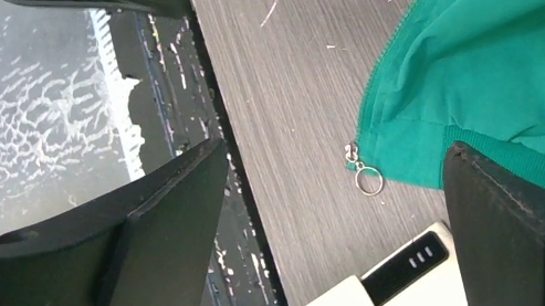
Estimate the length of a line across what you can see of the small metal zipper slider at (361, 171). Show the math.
Physical size ≈ 3.8 cm
Opposite edges: (345, 151), (379, 192)
Size in pixels = √((379 − 345)² + (192 − 151)²) = 53 px
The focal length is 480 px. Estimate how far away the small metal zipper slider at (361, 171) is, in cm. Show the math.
Distance from the camera = focal length × physical size / size in pixels = 480 × 3.8 / 53 = 34.4 cm
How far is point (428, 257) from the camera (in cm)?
29.9
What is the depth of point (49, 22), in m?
0.563
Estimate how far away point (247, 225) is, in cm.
39.2
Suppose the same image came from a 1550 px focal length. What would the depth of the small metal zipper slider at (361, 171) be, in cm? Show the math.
Distance from the camera = focal length × physical size / size in pixels = 1550 × 3.8 / 53 = 111.1 cm
